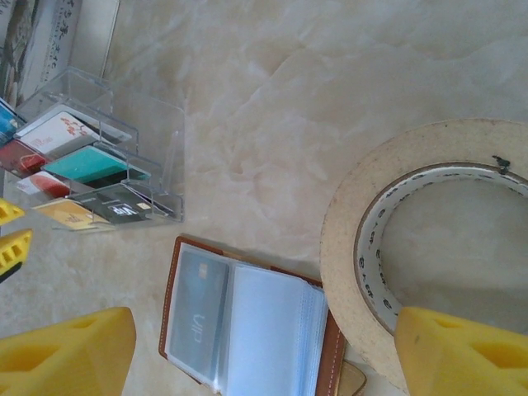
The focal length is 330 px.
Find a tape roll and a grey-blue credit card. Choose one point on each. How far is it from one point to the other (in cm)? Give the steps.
Tape roll: pixel (459, 148), depth: about 12.9 cm
Grey-blue credit card: pixel (196, 308), depth: about 24.7 cm
Difference across the image: about 16.6 cm
Depth difference = 24.7 - 12.9 = 11.8 cm
Distance = sqrt(difference across the image^2 + depth difference^2) = sqrt(16.6^2 + 11.8^2) = 20.4 cm
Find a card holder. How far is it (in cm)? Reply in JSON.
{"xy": [248, 327], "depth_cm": 21.5}
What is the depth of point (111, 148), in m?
0.244
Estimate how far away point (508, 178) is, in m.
0.120
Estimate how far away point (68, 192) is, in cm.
32.2
